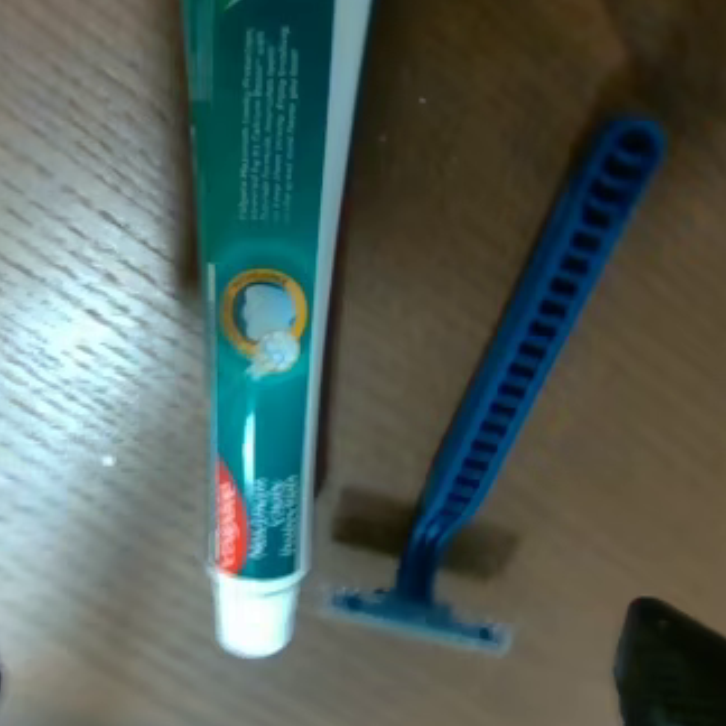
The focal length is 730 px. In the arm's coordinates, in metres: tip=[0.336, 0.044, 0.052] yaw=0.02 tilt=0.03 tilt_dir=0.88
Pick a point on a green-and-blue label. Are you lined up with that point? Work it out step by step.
Green-and-blue label: pixel (254, 19)
Spot straight below the gripper: (280, 465)
Gap right in the picture ≈ -0.004 m
Gap up in the picture ≈ 0.074 m
Picture right, in the arm's axes = (cos(yaw), sin(yaw)) = (cos(0.02), sin(0.02)) = (1.000, 0.020)
Picture up, in the arm's axes = (-sin(yaw), cos(yaw)) = (-0.020, 1.000)
Move = gap right × picture right + gap up × picture up = -0.004 × (1.000, 0.020) + 0.074 × (-0.020, 1.000) = (-0.005, 0.074) m
Goal = tip + move = (0.336, 0.044) + (-0.005, 0.074) = (0.331, 0.118) m
Distance to move = √((-0.005)² + 0.074²) = 0.074 m
Lined up (within 0.02 m)? 0.074 ≥ 0.02, so no
